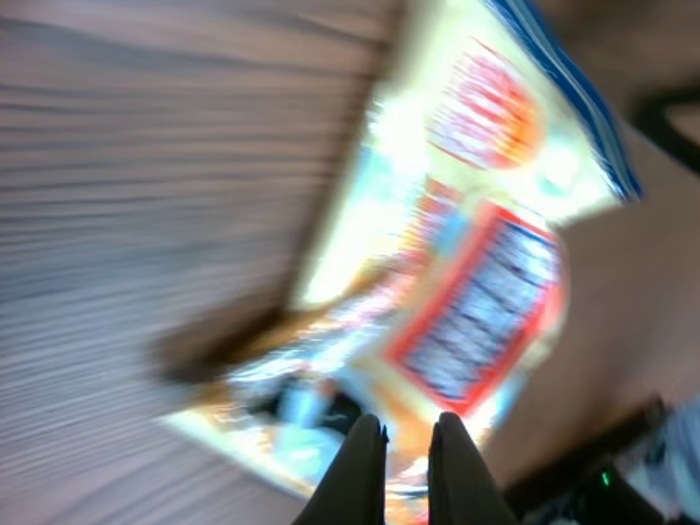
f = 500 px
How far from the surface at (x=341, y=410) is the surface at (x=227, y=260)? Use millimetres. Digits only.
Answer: 75
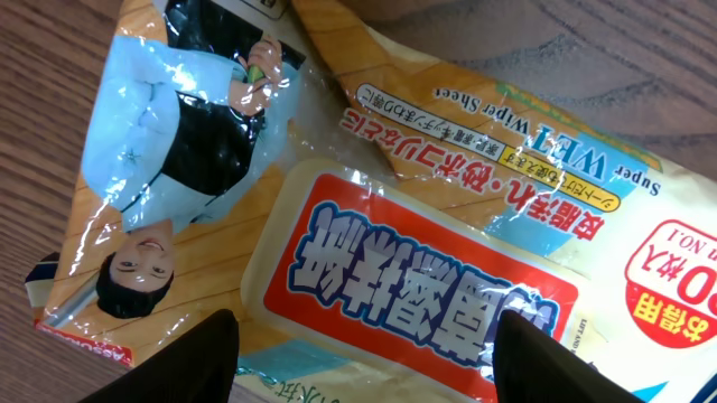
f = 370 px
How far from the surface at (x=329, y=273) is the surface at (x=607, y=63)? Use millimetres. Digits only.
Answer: 106
